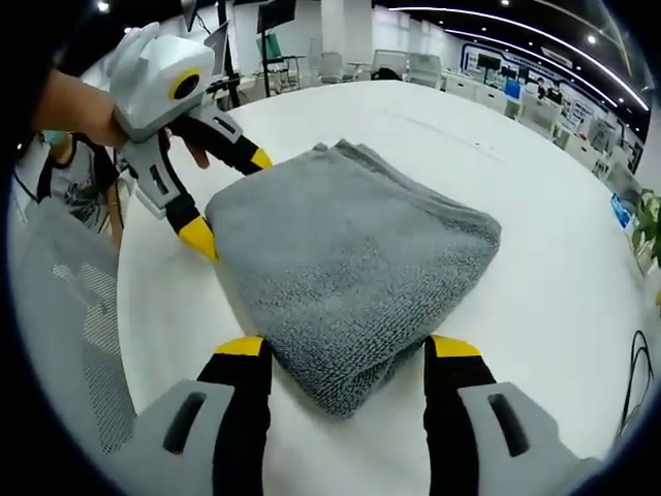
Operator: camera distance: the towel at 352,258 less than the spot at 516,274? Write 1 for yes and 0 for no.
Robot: 1
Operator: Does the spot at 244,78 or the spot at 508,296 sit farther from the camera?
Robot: the spot at 244,78
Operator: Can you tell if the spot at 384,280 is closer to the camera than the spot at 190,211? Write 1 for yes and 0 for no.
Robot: 1
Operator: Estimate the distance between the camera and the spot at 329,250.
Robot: 13.6 cm
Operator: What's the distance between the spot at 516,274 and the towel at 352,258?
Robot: 16.0 cm
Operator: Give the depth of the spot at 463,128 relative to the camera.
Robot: 39.4 cm
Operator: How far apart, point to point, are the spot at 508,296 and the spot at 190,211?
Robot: 27.1 cm
